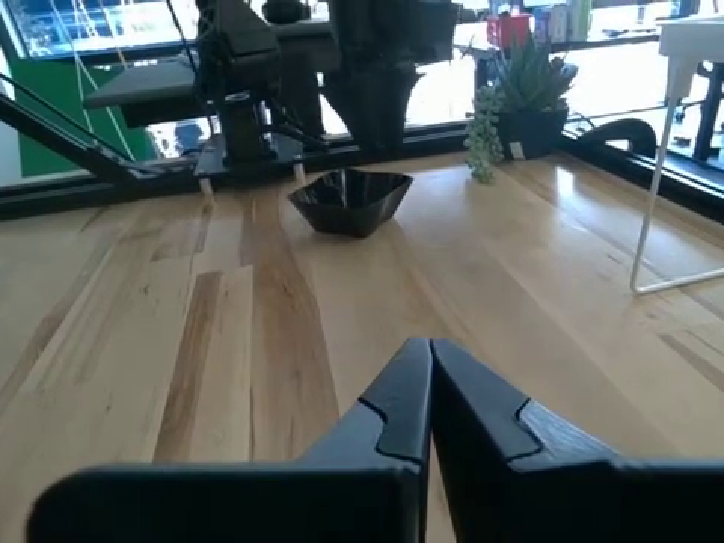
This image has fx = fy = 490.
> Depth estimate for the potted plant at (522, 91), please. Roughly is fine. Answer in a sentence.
The camera sees the potted plant at (522, 91) at a depth of 52 centimetres.
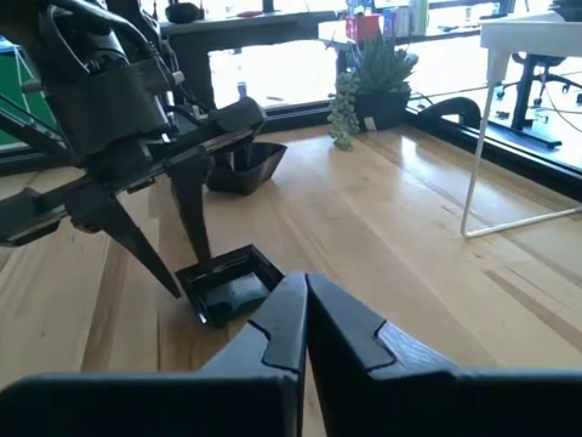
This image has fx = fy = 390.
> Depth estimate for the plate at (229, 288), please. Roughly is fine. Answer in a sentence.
The camera sees the plate at (229, 288) at a depth of 27 centimetres.
